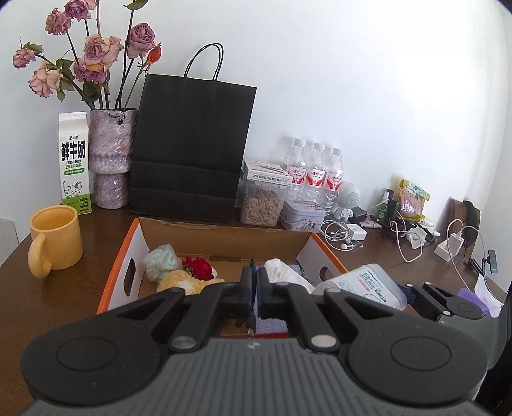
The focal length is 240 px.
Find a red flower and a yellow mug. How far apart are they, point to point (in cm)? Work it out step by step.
Red flower: at (200, 267), depth ≈ 31.5 cm
Yellow mug: at (54, 237), depth ≈ 26.4 cm
Difference in the image plane ≈ 22.9 cm
Depth difference = 31.5 − 26.4 = 5.1 cm
Total distance = √(difference in the image plane² + depth difference²) = √(22.9² + 5.1²) = 23.5 cm
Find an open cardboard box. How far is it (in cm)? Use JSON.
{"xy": [141, 237], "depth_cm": 36.2}
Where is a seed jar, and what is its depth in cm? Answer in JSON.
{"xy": [261, 205], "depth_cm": 57.4}
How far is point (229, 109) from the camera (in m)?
0.477
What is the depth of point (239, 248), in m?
0.432
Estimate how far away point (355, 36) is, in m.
0.539
